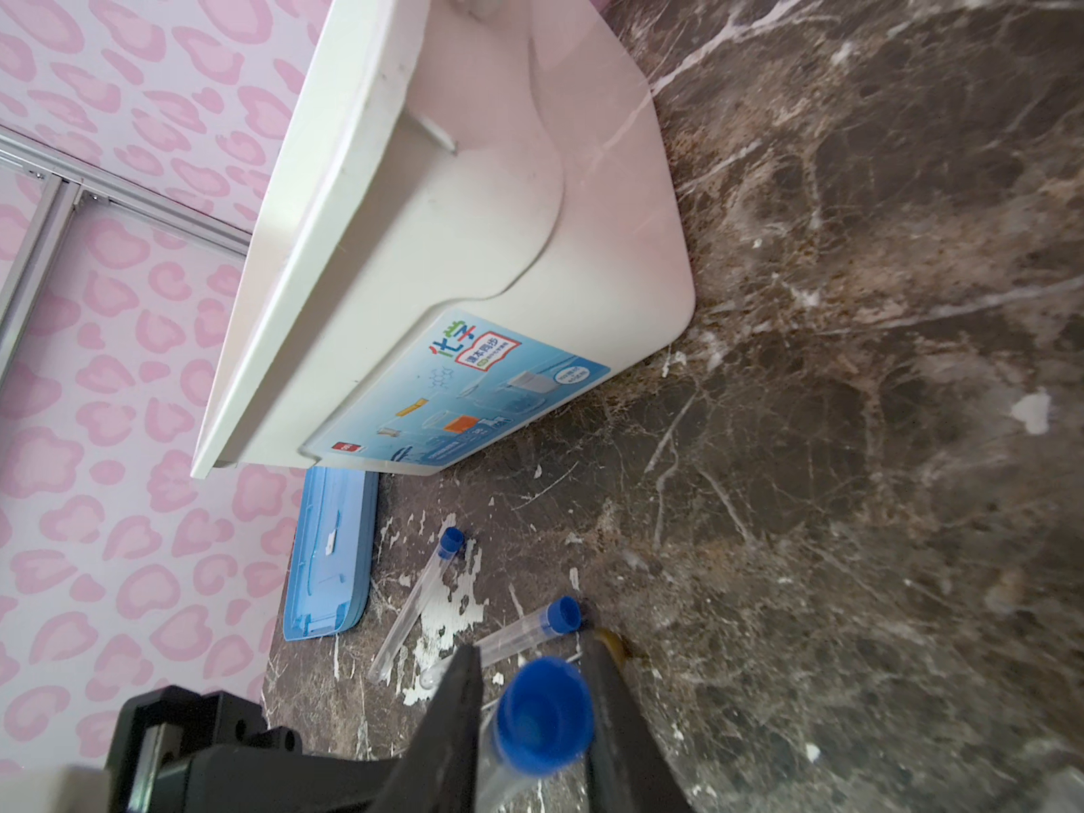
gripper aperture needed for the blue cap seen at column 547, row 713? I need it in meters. 0.019 m
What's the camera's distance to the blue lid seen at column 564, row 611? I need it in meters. 0.234 m
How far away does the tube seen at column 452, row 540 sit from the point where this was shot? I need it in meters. 0.336 m
